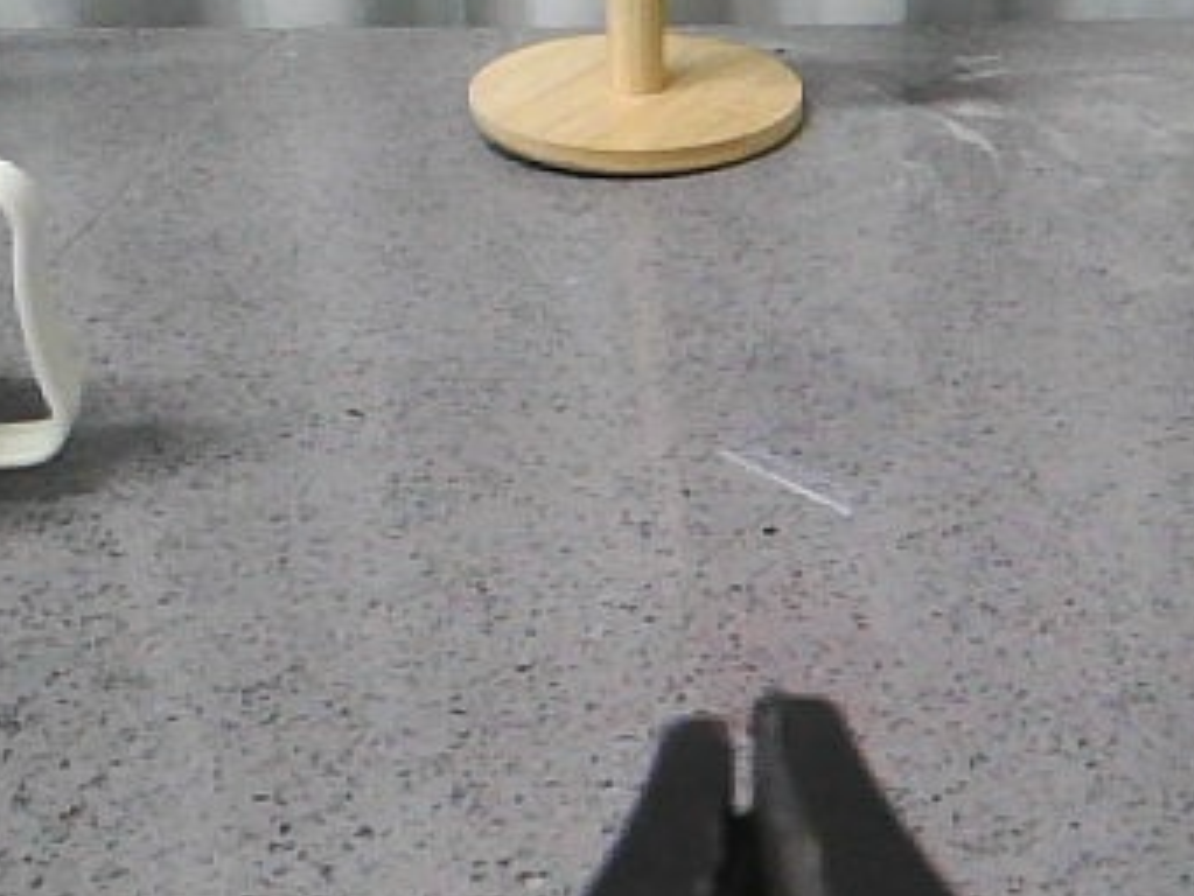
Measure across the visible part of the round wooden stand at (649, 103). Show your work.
Real span ~ 12.4 cm
Endpoints: (470, 103), (803, 103)
Span in pixels = 803 - 470 = 333 px
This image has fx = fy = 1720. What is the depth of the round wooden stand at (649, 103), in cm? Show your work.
Depth = focal length * real span / span in pixels = 1720 * 12.4 / 333 = 64.0 cm
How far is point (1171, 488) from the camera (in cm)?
42.1
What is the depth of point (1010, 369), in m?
0.479
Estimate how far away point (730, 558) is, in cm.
39.7
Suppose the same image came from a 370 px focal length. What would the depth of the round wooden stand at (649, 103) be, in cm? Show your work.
Depth = focal length * real span / span in pixels = 370 * 12.4 / 333 = 13.8 cm
